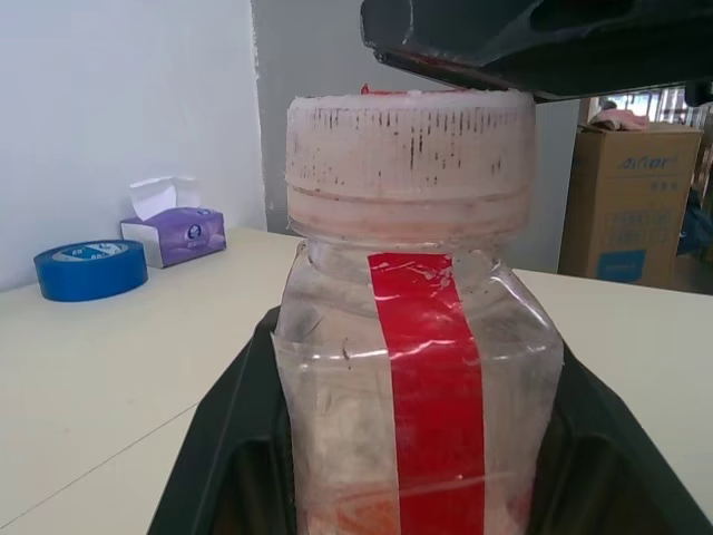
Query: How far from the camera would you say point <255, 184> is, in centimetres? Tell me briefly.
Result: Estimated at 87 centimetres.
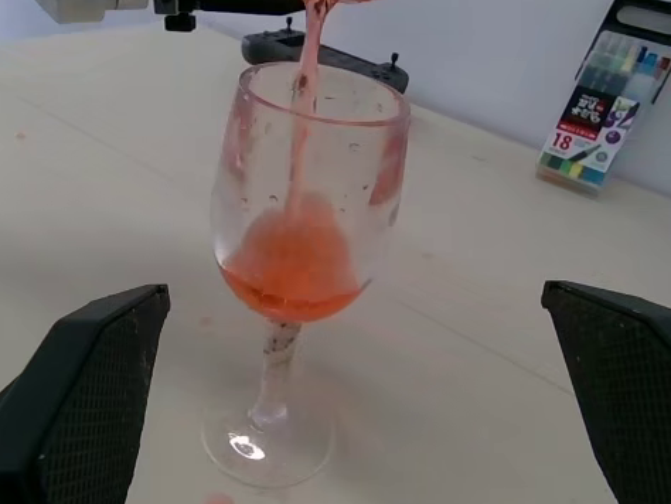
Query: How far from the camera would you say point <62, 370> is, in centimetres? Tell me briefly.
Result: Estimated at 7 centimetres.
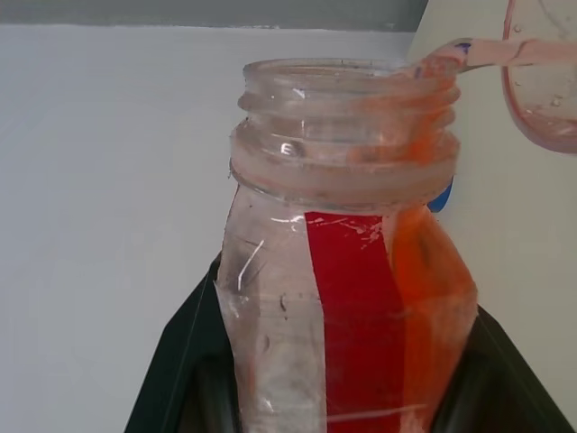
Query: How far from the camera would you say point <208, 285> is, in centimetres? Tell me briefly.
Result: Estimated at 7 centimetres.
